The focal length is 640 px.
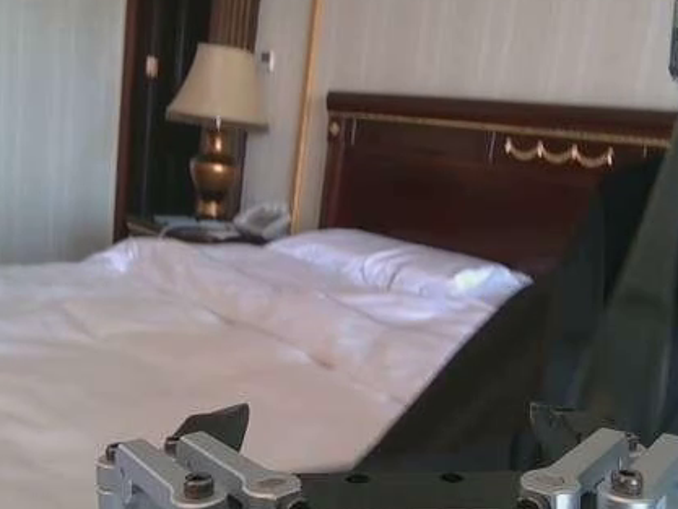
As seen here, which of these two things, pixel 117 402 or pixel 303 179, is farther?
pixel 303 179

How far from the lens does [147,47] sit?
374.1 centimetres

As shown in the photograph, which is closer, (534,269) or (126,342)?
(126,342)

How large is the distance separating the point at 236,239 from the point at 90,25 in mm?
1962

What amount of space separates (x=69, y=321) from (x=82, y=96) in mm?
2787

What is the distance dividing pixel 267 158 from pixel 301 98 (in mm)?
331

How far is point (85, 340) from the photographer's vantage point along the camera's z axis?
114.9 centimetres

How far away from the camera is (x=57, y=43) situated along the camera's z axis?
3.510 metres

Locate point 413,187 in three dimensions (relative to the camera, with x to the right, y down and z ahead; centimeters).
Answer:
(27.1, -23.9, 230.9)

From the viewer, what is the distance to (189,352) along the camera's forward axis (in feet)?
3.743

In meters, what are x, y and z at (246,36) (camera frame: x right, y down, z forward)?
(-0.422, -0.999, 2.969)

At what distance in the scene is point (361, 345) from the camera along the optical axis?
116.0cm

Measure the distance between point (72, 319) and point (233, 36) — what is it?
211.6 centimetres

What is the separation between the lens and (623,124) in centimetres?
179.3

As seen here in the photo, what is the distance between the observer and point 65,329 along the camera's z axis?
1.192 metres

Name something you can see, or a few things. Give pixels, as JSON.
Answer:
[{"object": "raised collar", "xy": [615, 313]}]

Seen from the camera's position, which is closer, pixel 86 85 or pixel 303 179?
pixel 303 179

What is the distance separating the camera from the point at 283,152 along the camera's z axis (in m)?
2.852
